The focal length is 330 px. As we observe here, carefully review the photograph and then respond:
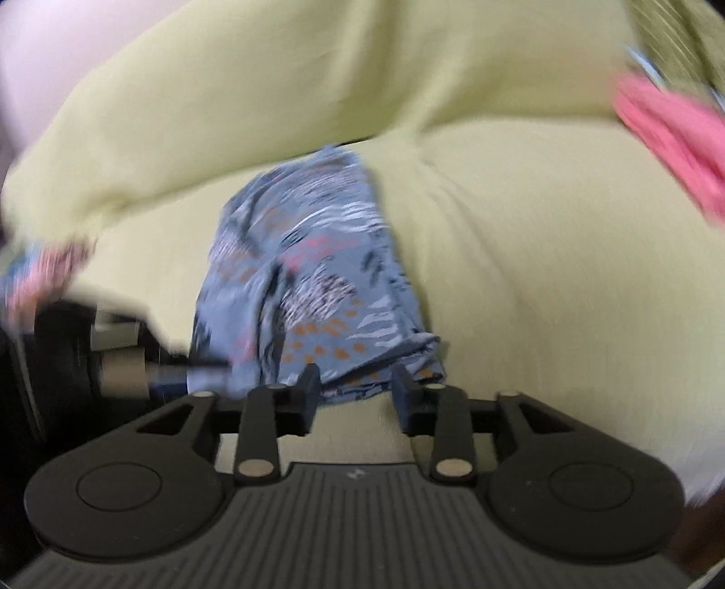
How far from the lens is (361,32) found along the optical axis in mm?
450

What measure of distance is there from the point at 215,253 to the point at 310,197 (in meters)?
0.13

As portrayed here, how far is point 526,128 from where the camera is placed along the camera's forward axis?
1.467ft

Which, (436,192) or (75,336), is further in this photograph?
(436,192)

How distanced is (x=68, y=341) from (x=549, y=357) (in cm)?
31.0

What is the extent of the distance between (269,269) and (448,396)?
24.5cm

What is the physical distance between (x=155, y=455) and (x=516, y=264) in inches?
10.12

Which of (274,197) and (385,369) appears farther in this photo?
(274,197)

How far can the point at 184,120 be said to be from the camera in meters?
0.61

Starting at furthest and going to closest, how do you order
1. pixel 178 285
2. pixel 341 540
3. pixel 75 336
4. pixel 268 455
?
pixel 178 285 → pixel 75 336 → pixel 268 455 → pixel 341 540

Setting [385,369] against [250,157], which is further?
[250,157]

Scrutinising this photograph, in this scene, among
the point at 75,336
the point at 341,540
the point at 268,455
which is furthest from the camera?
the point at 75,336

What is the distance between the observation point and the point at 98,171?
2.442 feet

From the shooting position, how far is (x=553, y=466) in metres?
0.05

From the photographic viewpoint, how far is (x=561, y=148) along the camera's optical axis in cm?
36.9

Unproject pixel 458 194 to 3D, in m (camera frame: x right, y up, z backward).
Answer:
(0.115, 0.107, -0.349)

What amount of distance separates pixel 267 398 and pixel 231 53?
673mm

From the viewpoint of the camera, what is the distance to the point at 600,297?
19.1 cm

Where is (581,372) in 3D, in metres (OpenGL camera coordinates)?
(0.134, -0.047, -0.163)

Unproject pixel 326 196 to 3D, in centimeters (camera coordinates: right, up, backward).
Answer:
(-3.2, 11.4, -39.6)

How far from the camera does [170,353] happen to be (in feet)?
0.72

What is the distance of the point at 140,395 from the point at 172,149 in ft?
2.21

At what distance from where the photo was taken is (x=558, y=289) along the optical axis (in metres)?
0.21
